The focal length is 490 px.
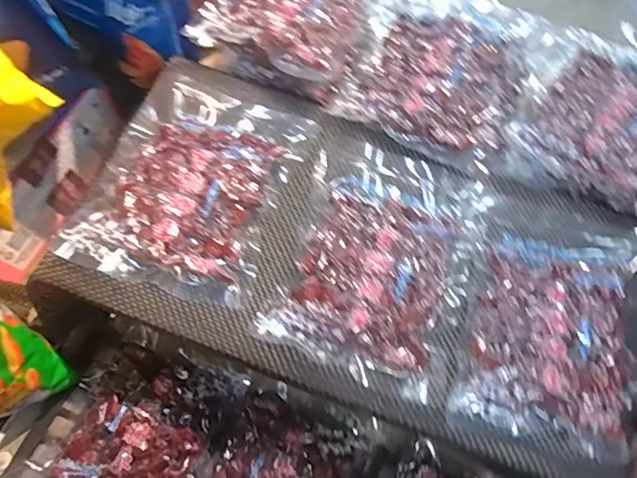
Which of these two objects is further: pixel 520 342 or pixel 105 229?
pixel 105 229

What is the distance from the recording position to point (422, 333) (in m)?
0.466

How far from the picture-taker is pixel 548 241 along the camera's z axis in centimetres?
51.3

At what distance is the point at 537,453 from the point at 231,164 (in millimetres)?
421

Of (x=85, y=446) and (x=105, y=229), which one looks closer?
(x=105, y=229)

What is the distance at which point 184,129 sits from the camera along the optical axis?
0.554 meters

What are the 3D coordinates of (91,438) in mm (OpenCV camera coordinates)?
(-259, 228, 565)

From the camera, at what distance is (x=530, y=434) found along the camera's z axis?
0.444 m

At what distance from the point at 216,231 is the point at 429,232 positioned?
0.218 m

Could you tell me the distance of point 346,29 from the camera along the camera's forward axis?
568 mm

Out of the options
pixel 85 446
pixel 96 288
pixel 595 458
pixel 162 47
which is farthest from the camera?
pixel 162 47

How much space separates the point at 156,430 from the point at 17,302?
9.78 inches

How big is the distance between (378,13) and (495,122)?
0.220m

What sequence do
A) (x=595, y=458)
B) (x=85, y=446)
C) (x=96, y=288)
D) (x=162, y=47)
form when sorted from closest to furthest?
(x=595, y=458), (x=96, y=288), (x=85, y=446), (x=162, y=47)

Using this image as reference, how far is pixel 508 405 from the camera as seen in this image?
17.16 inches

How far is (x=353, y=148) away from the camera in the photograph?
549 millimetres

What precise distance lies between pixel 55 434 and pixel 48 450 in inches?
1.00

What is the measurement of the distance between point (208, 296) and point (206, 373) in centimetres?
14.4

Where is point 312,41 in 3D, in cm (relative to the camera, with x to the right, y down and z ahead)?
(-0.6, -22.2, 56.0)

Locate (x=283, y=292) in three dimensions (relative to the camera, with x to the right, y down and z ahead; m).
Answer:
(-0.034, 0.053, 0.485)

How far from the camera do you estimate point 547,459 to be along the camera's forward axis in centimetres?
44.2

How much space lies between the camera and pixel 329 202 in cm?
52.2

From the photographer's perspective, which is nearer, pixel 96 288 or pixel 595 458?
pixel 595 458
